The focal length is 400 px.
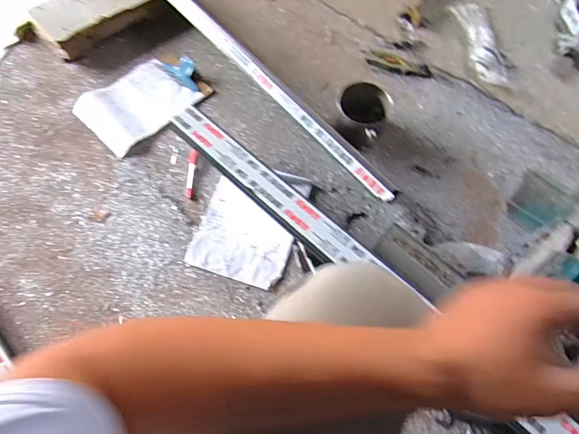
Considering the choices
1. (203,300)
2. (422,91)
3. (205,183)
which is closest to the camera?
(203,300)

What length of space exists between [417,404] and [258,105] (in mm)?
922

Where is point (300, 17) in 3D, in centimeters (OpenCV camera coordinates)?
(2.8, -59.6, 121.5)

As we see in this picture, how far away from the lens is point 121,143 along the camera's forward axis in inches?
39.04

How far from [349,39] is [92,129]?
763mm

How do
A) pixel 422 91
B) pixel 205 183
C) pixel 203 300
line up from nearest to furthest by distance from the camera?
1. pixel 203 300
2. pixel 205 183
3. pixel 422 91

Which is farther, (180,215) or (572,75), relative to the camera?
(572,75)

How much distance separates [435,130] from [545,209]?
1.416 feet

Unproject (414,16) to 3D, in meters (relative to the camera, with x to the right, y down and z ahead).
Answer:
(0.370, -0.603, 1.240)

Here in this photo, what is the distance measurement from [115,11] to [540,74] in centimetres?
120.3

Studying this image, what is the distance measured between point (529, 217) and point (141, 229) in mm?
766

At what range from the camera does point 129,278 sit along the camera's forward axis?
0.836 meters

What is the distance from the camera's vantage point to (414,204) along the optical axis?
945 millimetres

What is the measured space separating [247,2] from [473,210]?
2.825 feet

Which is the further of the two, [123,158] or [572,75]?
[572,75]

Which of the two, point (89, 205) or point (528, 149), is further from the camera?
point (528, 149)

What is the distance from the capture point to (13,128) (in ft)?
3.263

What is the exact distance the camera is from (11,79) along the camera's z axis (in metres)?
1.060

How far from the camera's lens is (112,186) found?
0.934 meters

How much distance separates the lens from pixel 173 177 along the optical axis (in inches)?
37.77

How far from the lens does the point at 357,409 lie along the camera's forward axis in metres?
0.271

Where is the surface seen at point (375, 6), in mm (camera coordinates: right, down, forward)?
(266, -656, 1282)

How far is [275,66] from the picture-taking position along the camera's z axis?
1144 mm
